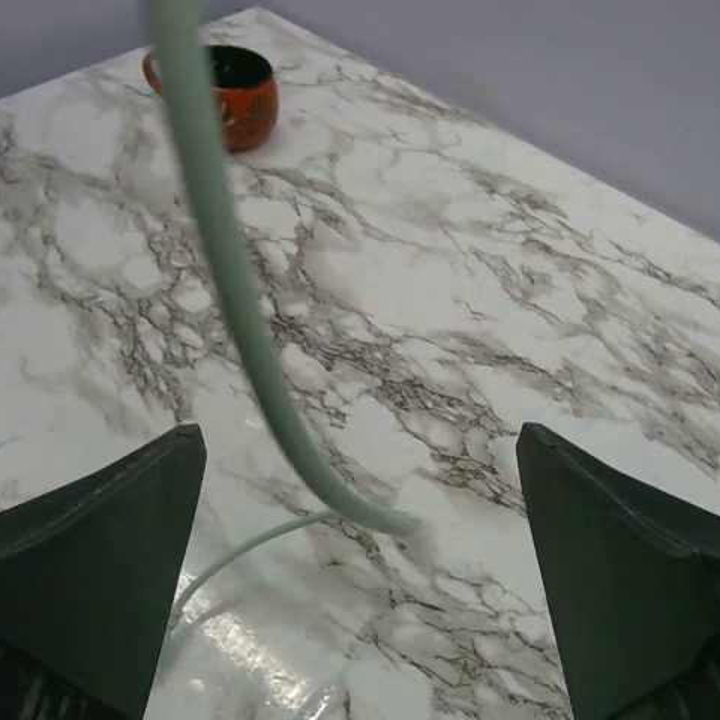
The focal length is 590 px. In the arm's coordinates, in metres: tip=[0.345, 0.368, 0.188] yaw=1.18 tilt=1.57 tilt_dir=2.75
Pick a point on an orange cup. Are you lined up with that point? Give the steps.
Orange cup: pixel (243, 75)
Going straight down, the gripper lands at: (327, 633)
Gap right in the image ≈ -0.092 m
Gap up in the image ≈ 0.411 m
Image right, in the arm's axes = (cos(yaw), sin(yaw)) = (cos(1.18), sin(1.18)) = (0.381, 0.925)
Image up, in the arm's axes = (-sin(yaw), cos(yaw)) = (-0.925, 0.381)
Move = gap right × image right + gap up × image up = -0.092 × (0.381, 0.925) + 0.411 × (-0.925, 0.381) = (-0.415, 0.071) m
Target = tip + move = (0.345, 0.368) + (-0.415, 0.071) = (-0.070, 0.439) m
Length of the move = √((-0.415)² + 0.071²) = 0.421 m
Lined up (within 0.02 m)? 0.421 ≥ 0.02, so no
